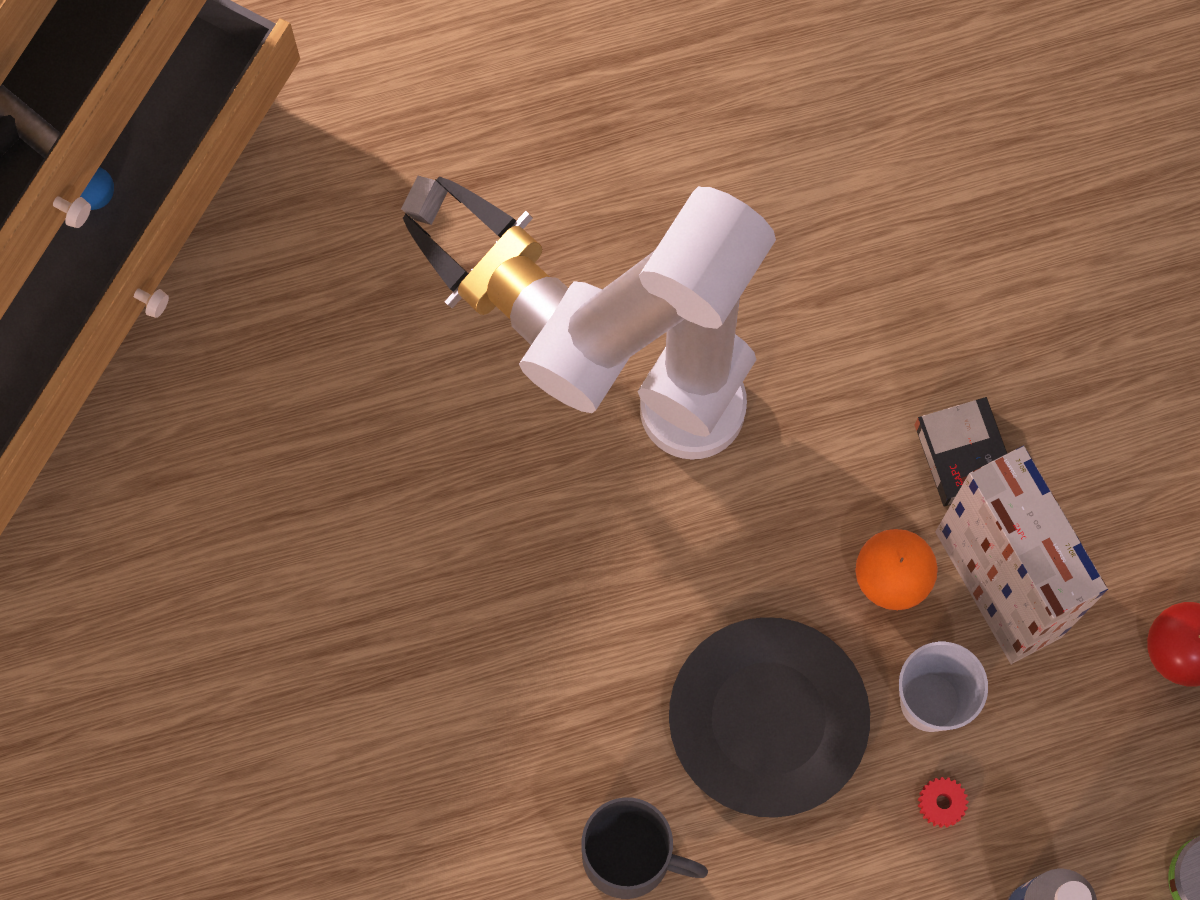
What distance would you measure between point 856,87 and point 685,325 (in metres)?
0.54

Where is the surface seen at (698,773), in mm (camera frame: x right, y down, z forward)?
(94, 307, 2321)

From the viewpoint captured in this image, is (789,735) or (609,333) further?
(789,735)

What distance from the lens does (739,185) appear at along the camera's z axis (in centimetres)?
249.6

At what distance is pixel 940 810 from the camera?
7.587 feet

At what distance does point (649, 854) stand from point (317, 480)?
49.0 cm

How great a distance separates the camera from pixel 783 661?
7.744ft

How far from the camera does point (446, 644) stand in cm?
236.9

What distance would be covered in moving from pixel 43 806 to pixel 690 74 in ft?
3.21

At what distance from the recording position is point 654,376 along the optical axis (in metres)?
2.30

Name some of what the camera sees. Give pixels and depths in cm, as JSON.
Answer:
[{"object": "mug", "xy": [631, 849], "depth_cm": 231.3}, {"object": "box", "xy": [959, 444], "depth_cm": 239.4}]

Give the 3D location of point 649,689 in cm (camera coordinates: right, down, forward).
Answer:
(4.8, 23.1, 235.8)

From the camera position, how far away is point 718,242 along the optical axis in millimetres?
1976

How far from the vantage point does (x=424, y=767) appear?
7.669 feet

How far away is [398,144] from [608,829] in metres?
0.73

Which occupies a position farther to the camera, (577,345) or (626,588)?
(626,588)

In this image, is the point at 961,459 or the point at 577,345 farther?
the point at 961,459

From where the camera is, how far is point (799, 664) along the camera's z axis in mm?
2358
